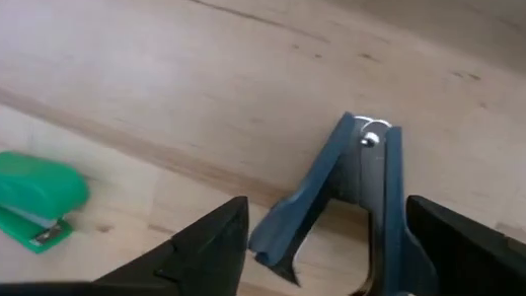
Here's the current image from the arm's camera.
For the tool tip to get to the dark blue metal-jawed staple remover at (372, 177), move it 0.4 inches to the right, 0.6 inches up and 0.3 inches back.
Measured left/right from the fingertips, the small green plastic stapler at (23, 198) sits 4.0 inches to the left.
